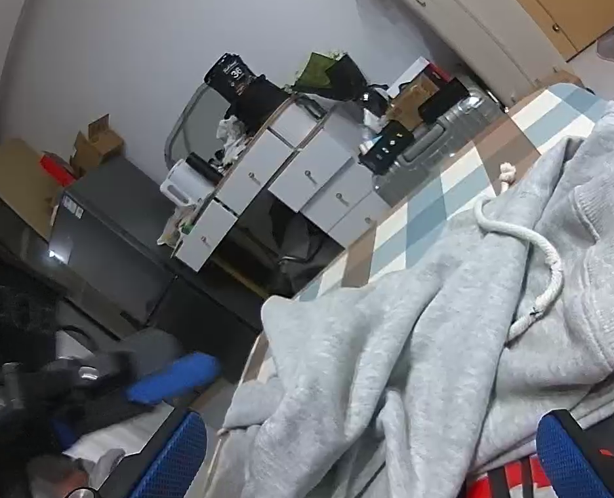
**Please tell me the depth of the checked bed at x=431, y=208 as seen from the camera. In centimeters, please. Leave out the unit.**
45.6

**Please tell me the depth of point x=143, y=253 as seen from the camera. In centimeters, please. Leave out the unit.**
188.2

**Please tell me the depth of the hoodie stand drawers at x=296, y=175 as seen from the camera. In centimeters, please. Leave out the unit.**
147.8

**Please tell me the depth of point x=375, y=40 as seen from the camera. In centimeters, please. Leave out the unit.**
154.8

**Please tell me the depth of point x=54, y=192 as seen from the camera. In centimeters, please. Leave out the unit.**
221.7

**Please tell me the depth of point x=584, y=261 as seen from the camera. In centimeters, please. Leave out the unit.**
16.5

